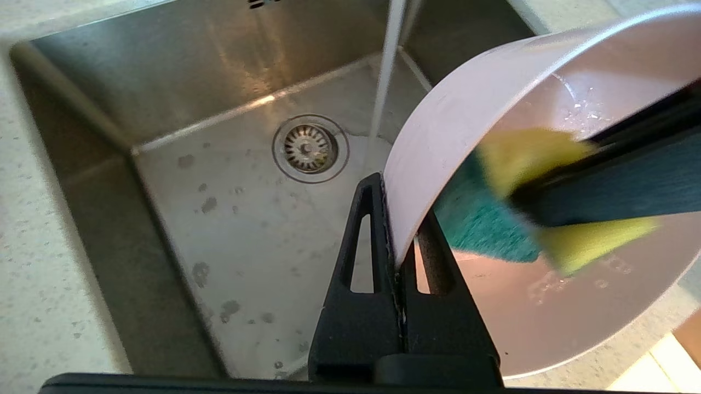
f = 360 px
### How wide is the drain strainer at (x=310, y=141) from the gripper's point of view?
4.6 in

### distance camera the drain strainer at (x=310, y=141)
22.1 in

